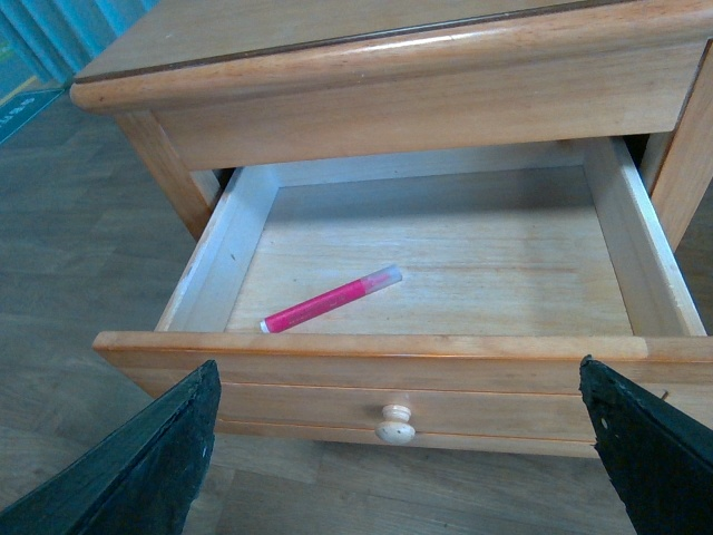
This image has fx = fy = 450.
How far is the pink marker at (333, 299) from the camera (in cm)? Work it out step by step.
Physical size: about 13.2 cm
Endpoints: (260, 330), (400, 271)
Size in the image = sqrt((400 - 260)^2 + (330 - 271)^2) = 152 px
Depth = focal length * physical size / size in the image = 450 * 13.2 / 152 = 39.1 cm
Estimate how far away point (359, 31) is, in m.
0.27
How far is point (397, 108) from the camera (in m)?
0.30
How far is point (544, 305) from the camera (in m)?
0.35
